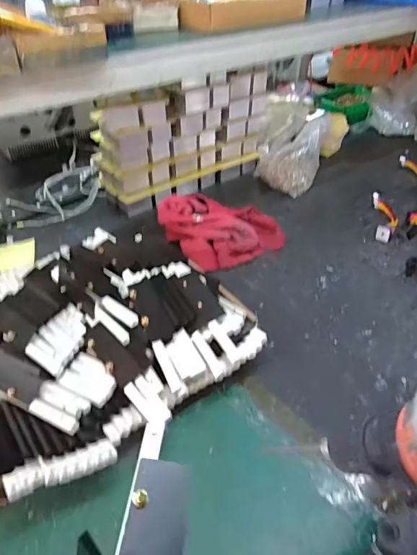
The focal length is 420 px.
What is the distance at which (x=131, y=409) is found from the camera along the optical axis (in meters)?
0.547

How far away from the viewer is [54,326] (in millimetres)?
625

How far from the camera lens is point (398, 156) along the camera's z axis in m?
1.286

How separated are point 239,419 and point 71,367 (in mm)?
245

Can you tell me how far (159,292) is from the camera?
2.158ft

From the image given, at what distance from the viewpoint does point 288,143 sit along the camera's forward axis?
1.207 m

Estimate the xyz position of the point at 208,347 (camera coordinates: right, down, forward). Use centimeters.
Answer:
(0.1, 10.2, 60.3)

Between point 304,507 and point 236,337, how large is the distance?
0.779ft

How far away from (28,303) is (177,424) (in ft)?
0.984

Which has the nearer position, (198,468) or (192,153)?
(198,468)

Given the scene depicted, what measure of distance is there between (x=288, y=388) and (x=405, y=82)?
52.44 inches

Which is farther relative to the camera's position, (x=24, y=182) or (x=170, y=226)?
(x=24, y=182)

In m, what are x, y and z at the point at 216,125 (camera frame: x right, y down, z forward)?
(0.022, -0.398, 1.083)

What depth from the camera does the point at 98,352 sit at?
1.903ft

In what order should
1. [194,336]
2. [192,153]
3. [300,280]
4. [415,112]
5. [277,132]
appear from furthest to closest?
1. [415,112]
2. [277,132]
3. [192,153]
4. [300,280]
5. [194,336]

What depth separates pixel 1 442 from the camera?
0.485m

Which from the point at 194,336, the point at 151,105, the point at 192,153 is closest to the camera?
the point at 194,336

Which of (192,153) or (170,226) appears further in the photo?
(192,153)

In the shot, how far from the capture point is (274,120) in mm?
1230

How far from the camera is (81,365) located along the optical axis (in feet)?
1.936

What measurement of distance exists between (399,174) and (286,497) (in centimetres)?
100.1

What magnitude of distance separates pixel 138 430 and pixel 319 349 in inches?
12.51

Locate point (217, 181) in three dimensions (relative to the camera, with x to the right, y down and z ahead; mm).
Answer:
(26, -273, 1179)
